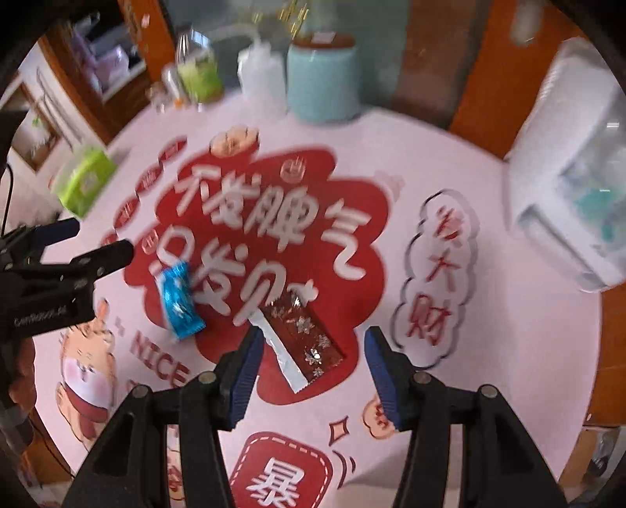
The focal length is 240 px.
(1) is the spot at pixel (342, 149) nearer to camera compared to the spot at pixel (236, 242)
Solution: no
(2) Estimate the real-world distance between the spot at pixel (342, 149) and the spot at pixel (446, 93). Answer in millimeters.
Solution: 224mm
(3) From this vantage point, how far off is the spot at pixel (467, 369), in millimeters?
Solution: 195mm
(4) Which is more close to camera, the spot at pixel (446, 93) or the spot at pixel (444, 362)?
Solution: the spot at pixel (444, 362)
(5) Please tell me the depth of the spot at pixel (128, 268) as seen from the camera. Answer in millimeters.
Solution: 254mm
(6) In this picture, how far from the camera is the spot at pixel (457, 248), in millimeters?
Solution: 240mm
